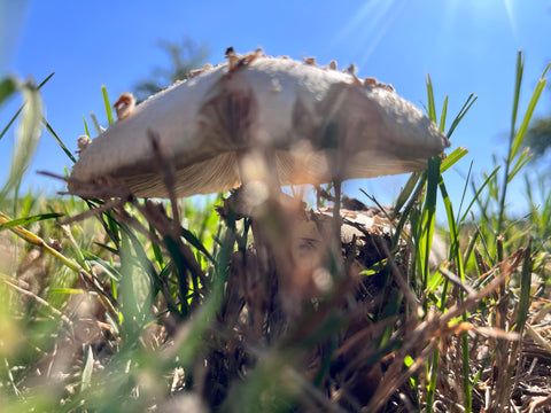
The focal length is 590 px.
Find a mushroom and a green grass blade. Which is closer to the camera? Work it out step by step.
Mushroom: at (257, 141), depth ~ 17.2 cm
Green grass blade: at (431, 100), depth ~ 24.2 cm
Depths: 17.2 < 24.2
Answer: mushroom
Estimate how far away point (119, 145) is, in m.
0.183
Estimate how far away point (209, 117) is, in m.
0.176
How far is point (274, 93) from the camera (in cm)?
17.5
